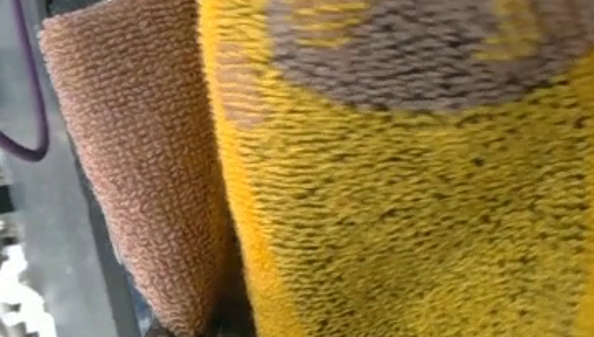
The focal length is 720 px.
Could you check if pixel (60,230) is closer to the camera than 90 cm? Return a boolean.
true

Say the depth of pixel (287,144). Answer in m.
0.095 m

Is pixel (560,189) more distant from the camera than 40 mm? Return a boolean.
true

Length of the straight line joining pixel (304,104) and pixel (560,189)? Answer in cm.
3.1 cm

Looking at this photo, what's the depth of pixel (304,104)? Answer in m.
0.091 m

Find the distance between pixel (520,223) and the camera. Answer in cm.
8.8 cm

